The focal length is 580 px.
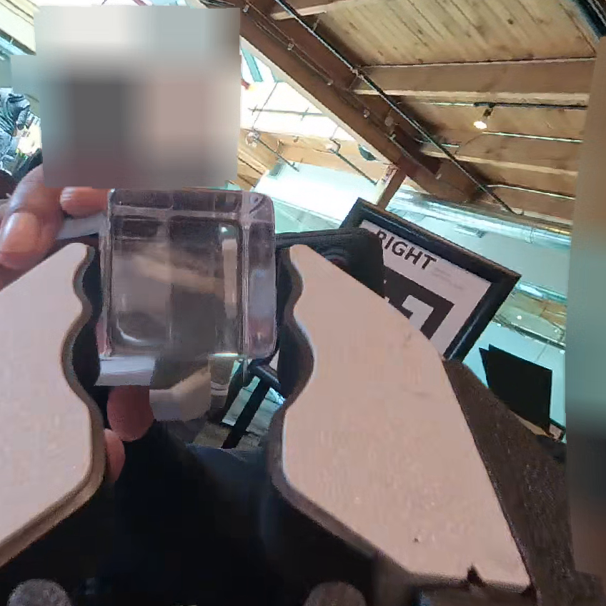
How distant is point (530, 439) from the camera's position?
8.7cm

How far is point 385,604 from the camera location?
68 millimetres

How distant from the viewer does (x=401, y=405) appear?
0.09 m

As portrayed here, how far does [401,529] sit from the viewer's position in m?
0.07

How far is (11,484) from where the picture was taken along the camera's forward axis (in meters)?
0.07

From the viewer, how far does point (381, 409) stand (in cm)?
8.8

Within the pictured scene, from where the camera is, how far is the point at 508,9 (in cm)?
421.0
